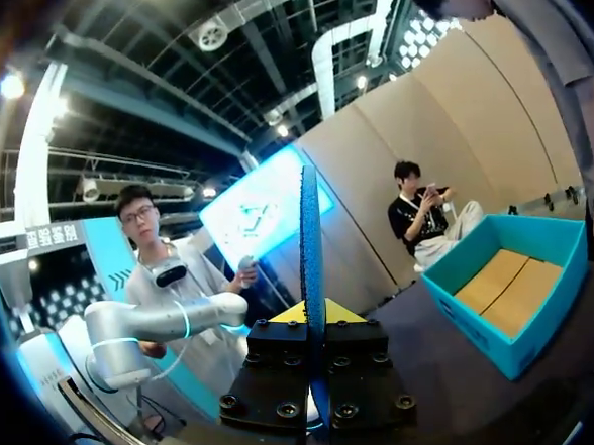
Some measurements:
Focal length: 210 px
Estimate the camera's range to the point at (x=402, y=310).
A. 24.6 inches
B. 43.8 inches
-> A.
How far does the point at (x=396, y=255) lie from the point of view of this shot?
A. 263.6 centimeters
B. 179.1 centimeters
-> B.
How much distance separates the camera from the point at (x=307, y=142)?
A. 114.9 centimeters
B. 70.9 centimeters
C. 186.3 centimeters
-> C.
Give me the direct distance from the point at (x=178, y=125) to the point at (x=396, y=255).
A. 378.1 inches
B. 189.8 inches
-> B.
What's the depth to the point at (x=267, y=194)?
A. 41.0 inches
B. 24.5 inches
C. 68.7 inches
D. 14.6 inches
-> C.
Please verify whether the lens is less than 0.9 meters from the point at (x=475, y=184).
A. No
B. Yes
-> A.
